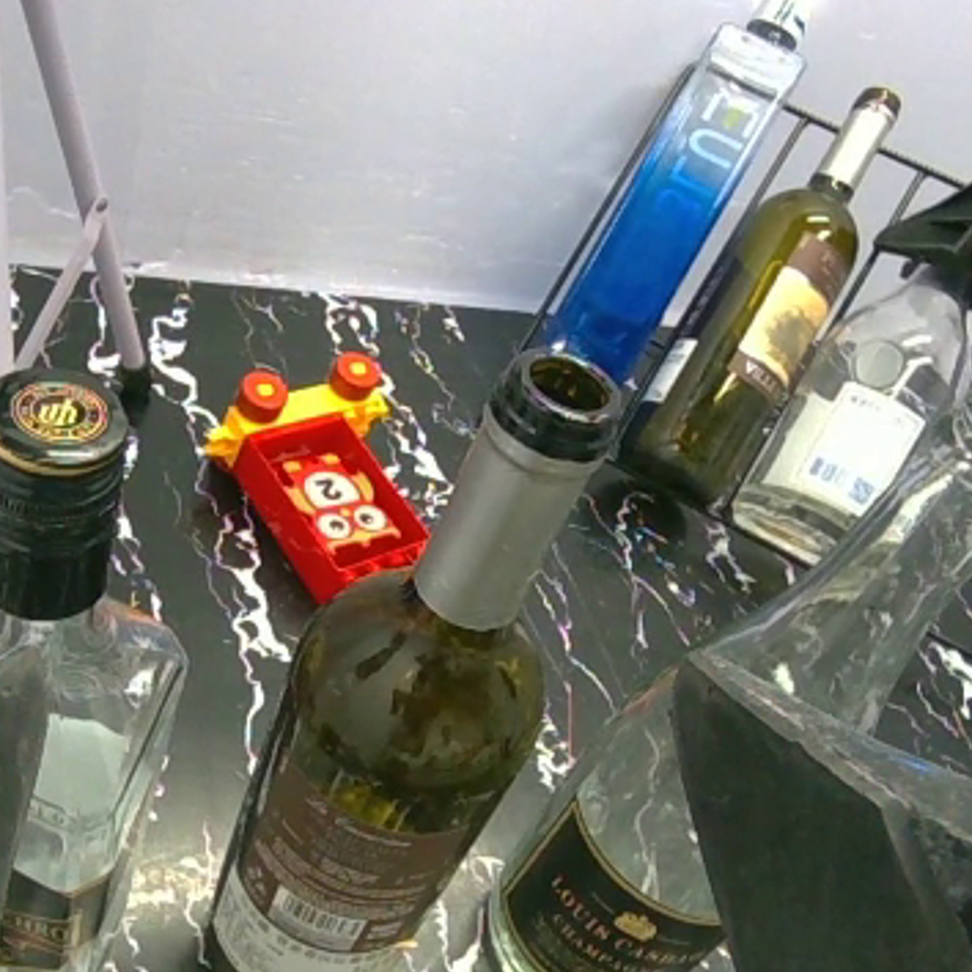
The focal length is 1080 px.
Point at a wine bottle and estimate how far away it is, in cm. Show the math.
Pixel: (413, 696)
Endpoints: (298, 652), (534, 734)
Span in pixels = √((534 − 298)² + (734 − 652)²) = 250 px
Physical span ≈ 6.9 cm
Depth = focal length × physical span / span in pixels = 1080 × 6.9 / 250 = 29.8 cm
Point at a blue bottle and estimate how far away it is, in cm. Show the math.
Pixel: (701, 146)
Endpoints: (640, 155), (724, 203)
Span in pixels = √((724 − 640)² + (203 − 155)²) = 97 px
Physical span ≈ 6.1 cm
Depth = focal length × physical span / span in pixels = 1080 × 6.1 / 97 = 67.9 cm
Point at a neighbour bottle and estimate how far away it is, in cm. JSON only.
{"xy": [48, 462], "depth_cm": 20.5}
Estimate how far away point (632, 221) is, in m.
0.68
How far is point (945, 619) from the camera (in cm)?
70.2
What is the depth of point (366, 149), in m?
0.72
